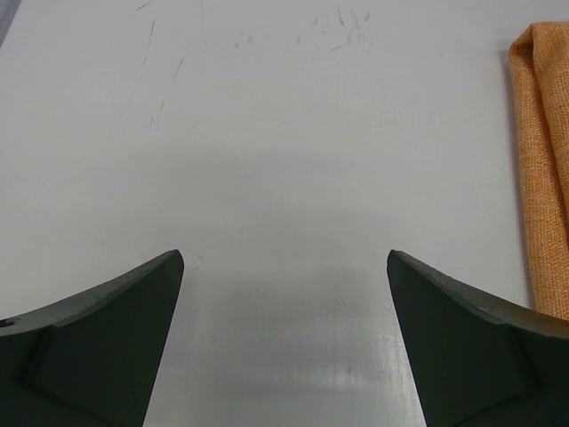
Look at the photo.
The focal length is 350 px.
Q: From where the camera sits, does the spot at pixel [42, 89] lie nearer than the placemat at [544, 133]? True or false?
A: False
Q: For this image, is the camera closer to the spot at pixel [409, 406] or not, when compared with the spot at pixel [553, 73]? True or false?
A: True
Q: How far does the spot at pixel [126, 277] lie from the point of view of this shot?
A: Approximately 110 mm
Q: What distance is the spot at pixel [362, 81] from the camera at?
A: Approximately 242 mm
